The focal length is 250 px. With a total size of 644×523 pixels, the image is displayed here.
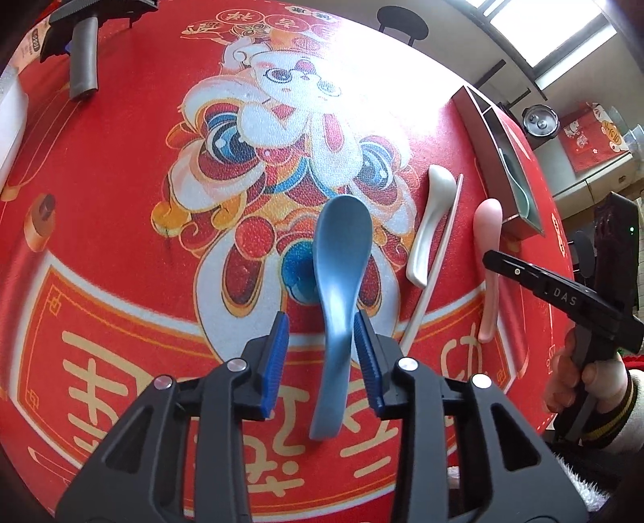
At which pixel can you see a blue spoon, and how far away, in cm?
(342,250), 13.5 cm

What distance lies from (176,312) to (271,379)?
0.073 meters

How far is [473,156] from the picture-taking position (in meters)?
0.286

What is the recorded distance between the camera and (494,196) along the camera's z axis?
0.256 m

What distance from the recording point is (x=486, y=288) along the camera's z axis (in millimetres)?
202

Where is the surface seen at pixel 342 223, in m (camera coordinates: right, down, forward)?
(0.012, -0.020, 0.137)

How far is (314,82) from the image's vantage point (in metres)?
0.207

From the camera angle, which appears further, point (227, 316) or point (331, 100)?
point (331, 100)

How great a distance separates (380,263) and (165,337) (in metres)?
0.145

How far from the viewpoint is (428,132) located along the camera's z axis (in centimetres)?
25.4

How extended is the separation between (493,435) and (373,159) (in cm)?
20.7

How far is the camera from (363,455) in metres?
0.127

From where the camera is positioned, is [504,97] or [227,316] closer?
[227,316]

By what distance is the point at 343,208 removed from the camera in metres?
0.139

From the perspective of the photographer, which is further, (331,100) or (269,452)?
(331,100)

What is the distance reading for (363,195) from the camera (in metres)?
0.183

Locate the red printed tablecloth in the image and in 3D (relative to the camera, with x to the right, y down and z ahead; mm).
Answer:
[121, 181], at (-133, -51, 119)

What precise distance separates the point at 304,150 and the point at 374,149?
0.068 metres

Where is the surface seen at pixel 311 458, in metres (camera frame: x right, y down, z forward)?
(-0.007, 0.123, 0.116)
